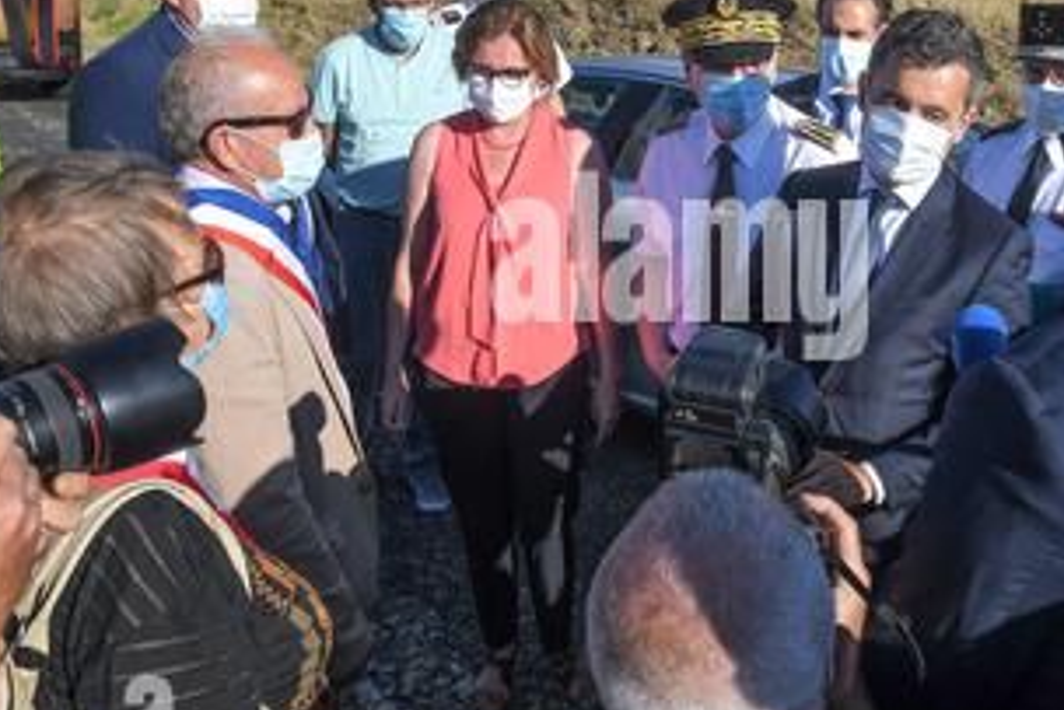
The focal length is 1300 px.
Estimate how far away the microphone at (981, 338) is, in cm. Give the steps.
Opposite edges: (972, 304), (972, 367)
Actual size across the line of sight ≈ 11.3 cm
Size in pixels = 367 − 304 = 63 px
Depth = focal length × actual size ÷ size in pixels = 1300 × 11.3 ÷ 63 = 233.2 cm
